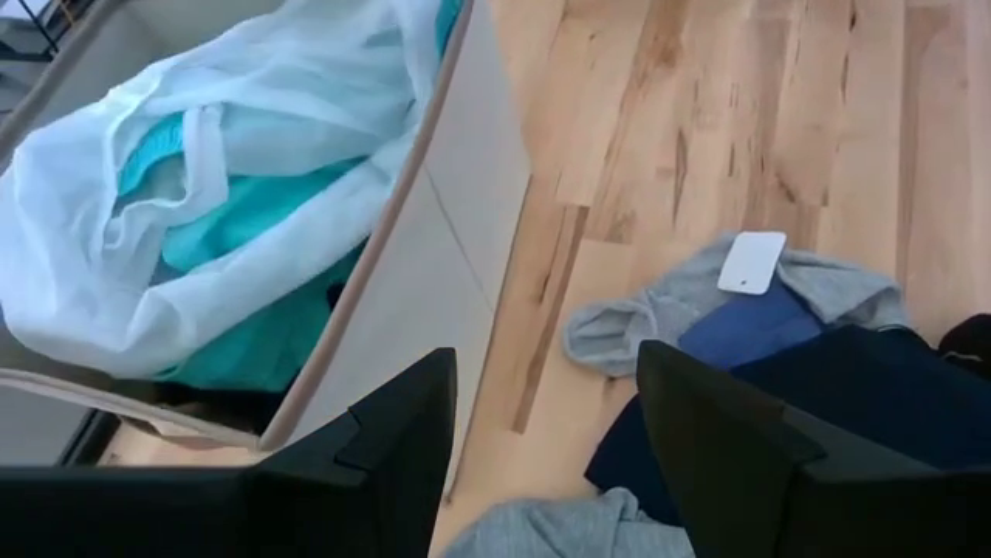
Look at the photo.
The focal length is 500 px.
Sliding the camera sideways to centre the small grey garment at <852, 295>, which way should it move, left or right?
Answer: right
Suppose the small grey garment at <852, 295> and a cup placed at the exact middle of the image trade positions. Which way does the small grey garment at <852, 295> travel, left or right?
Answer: left
